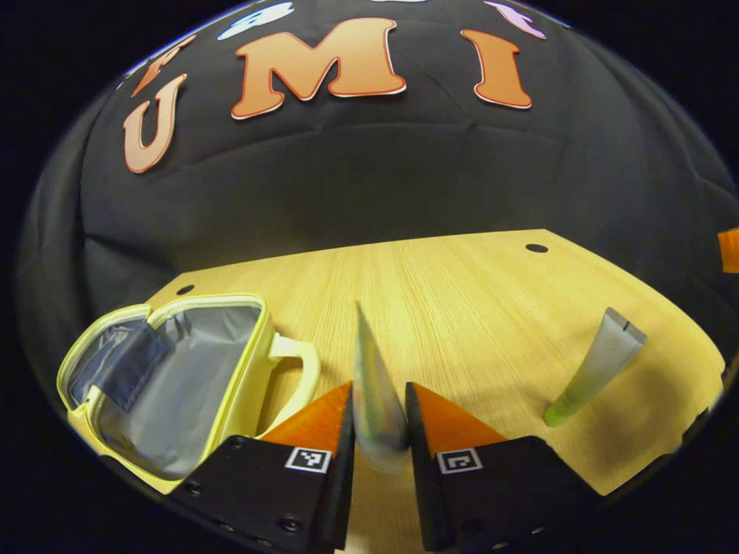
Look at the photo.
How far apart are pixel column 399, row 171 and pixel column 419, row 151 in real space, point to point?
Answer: 71 mm
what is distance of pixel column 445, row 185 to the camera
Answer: 505 mm
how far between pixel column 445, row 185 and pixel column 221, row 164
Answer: 518 mm
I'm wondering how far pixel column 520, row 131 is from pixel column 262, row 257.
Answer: 743 mm
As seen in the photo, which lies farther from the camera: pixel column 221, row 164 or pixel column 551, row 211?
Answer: pixel column 551, row 211
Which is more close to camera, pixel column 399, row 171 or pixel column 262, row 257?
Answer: pixel column 399, row 171
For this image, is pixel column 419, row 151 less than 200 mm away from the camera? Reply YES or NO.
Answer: NO
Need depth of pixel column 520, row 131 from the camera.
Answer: 410 mm
